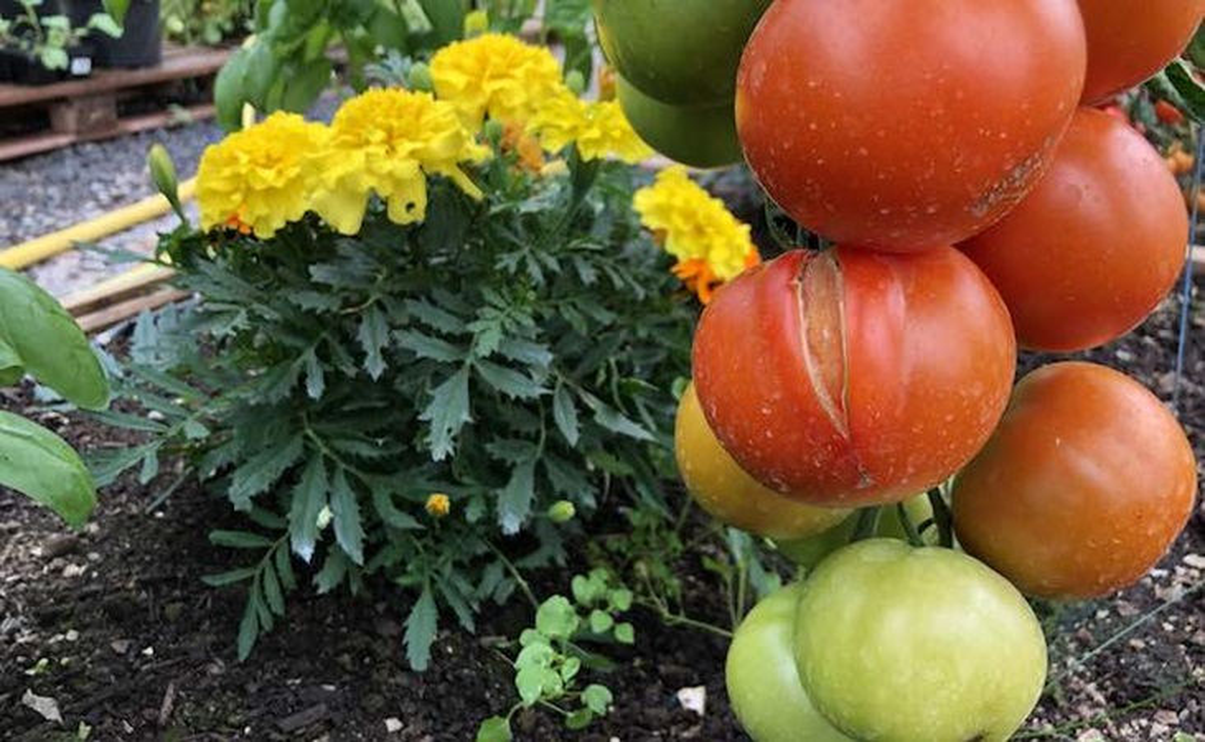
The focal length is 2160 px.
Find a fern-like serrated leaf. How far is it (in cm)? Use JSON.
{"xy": [307, 508], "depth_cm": 84.4}
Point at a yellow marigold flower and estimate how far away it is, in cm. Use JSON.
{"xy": [391, 157], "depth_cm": 83.5}
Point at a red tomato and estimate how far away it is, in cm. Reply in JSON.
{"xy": [856, 370], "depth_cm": 51.3}
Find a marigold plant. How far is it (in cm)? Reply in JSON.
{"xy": [414, 343], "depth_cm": 83.8}
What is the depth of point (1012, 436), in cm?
55.4
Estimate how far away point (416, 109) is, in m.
0.841
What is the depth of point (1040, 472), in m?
0.548
